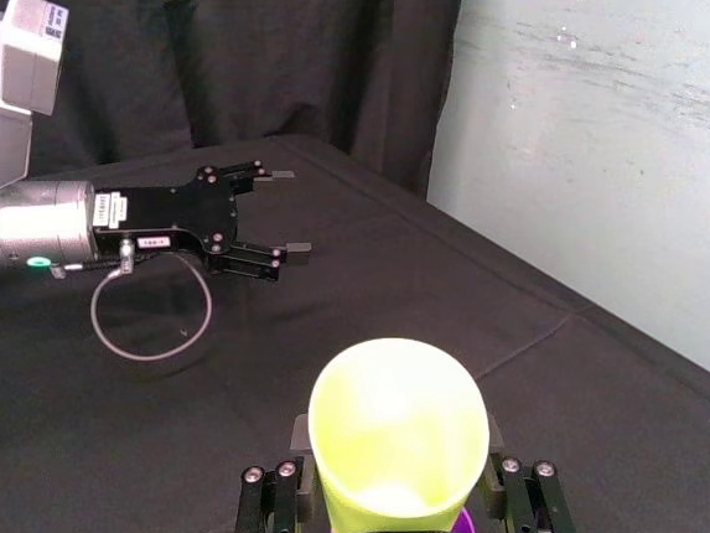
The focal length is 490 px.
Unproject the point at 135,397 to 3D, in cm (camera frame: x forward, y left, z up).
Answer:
(36.9, 16.7, -9.9)

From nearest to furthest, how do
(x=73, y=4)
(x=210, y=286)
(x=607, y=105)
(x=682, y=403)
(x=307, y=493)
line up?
(x=307, y=493), (x=682, y=403), (x=210, y=286), (x=73, y=4), (x=607, y=105)

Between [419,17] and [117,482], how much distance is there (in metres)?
0.734

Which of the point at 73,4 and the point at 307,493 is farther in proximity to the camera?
the point at 73,4

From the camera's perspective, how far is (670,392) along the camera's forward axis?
0.390 meters

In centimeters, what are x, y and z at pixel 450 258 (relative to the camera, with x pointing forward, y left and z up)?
(54.6, -10.7, 0.9)

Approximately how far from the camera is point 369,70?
0.841 meters

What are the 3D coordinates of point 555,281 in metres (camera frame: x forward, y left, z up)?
(0.514, -0.213, -0.017)

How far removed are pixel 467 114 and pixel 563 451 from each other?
0.706m

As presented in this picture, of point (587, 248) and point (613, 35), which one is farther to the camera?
point (587, 248)

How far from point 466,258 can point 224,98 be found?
480 mm

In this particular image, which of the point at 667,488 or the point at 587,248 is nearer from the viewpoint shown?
the point at 667,488

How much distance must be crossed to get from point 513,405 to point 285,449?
17.7 centimetres

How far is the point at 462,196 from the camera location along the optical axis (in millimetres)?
979

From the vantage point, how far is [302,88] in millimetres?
806

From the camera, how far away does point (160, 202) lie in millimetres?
354

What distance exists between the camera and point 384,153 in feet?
3.030

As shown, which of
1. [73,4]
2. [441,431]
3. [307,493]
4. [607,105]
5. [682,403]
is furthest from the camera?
[607,105]

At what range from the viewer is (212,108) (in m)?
0.780

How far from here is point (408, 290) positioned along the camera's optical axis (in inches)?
19.45

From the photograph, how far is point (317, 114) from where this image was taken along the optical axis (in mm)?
838

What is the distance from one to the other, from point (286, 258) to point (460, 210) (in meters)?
0.698

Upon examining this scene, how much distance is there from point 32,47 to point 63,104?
1.732 feet
